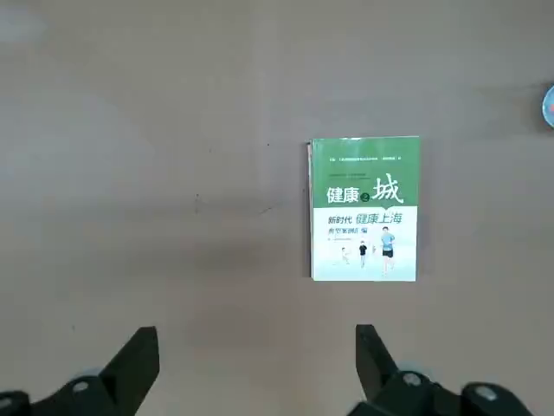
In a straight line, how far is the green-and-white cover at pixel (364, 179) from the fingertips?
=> 17.0 inches
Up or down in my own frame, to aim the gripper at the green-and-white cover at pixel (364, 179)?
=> up
